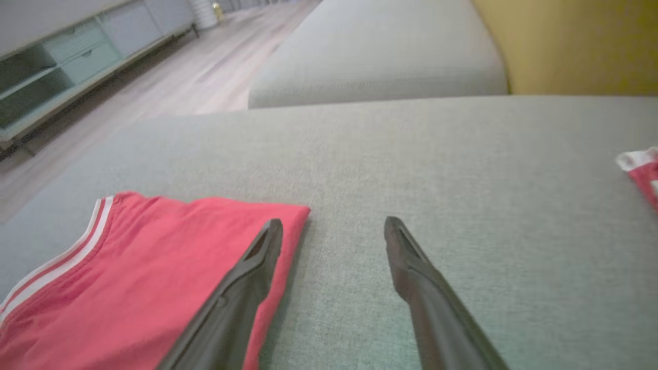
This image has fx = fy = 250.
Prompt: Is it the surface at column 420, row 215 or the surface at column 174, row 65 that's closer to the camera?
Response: surface at column 420, row 215

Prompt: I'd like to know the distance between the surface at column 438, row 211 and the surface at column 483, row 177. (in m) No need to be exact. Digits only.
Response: 0.06

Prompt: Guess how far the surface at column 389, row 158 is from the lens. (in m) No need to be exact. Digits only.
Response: 0.26

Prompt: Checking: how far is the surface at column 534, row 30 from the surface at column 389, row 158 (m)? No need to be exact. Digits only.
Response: 0.40

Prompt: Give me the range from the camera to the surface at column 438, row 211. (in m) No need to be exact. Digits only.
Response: 0.20

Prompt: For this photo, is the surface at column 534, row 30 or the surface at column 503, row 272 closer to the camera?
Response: surface at column 503, row 272

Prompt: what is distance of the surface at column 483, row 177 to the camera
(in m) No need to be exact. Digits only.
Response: 0.22

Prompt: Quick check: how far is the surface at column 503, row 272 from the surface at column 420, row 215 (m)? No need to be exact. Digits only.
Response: 0.07

